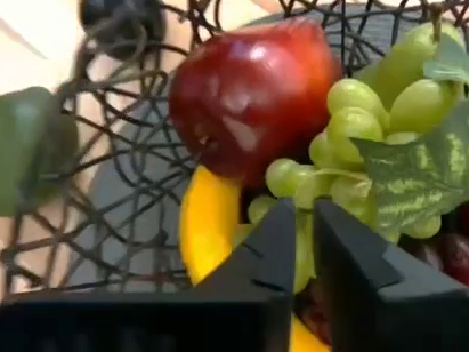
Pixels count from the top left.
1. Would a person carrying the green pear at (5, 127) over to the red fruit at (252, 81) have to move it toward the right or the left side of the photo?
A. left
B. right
B
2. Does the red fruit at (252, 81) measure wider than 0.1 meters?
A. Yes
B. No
B
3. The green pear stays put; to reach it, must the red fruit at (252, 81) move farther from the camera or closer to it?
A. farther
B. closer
A
